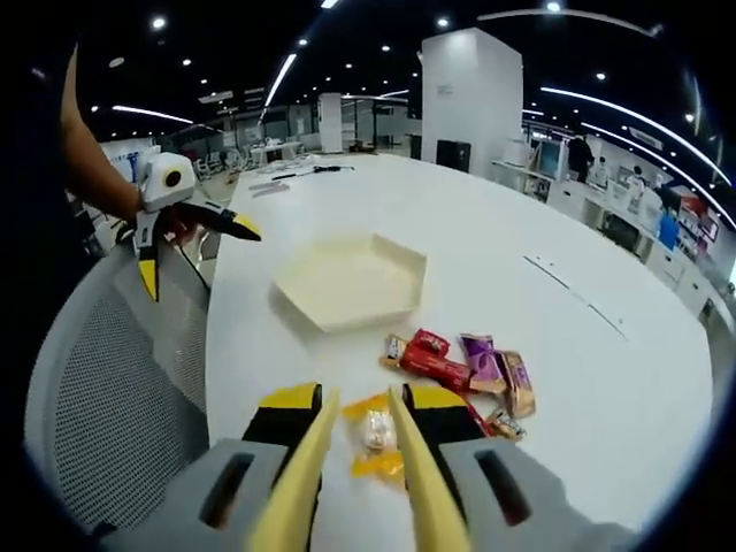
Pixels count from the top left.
Would the white table @ (x=518, y=219) be farther from the viewpoint than the yellow packet @ (x=374, y=441)? Format: JSON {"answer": true}
Find the depth of the pale hexagonal tray @ (x=345, y=282). Use mm. Format: JSON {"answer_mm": 354}
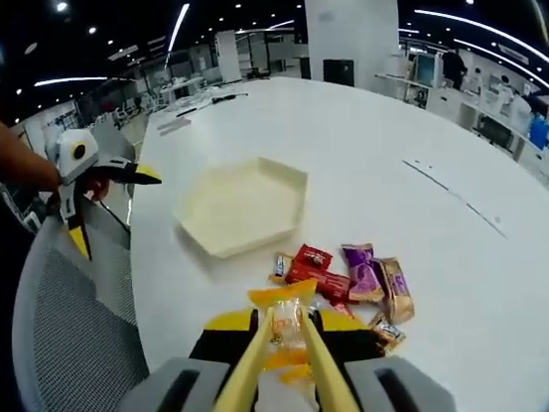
Would the table @ (x=450, y=275) be farther from the viewpoint than pixel (x=287, y=206)? Format: JSON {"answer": false}
Find the depth of pixel (x=347, y=162). Use mm. Format: JSON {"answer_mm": 414}
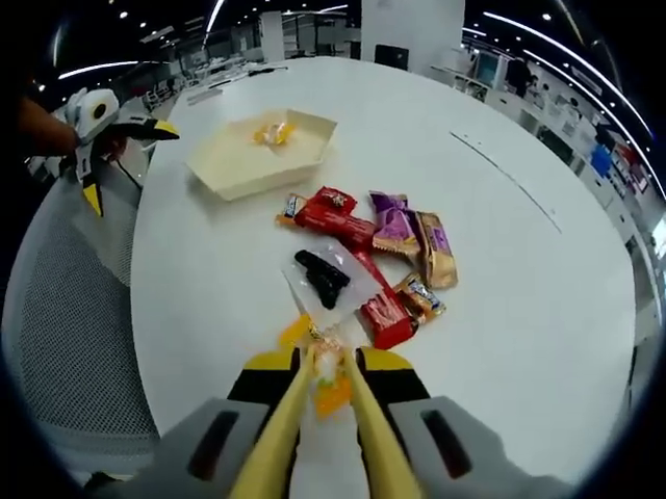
Would pixel (x=272, y=200) be farther from the viewpoint than pixel (x=177, y=110)? Format: JSON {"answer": false}
Find the depth of pixel (x=504, y=174). Use mm. Format: JSON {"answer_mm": 281}
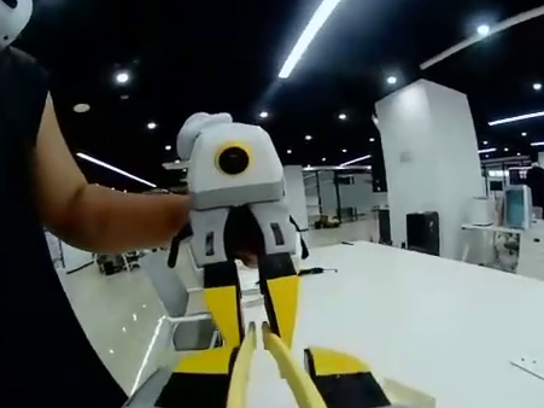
Would pixel (x=436, y=312) be farther from the viewpoint than pixel (x=286, y=69)? Format: JSON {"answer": false}
Find the depth of pixel (x=162, y=268). Use mm. Format: JSON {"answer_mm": 1503}
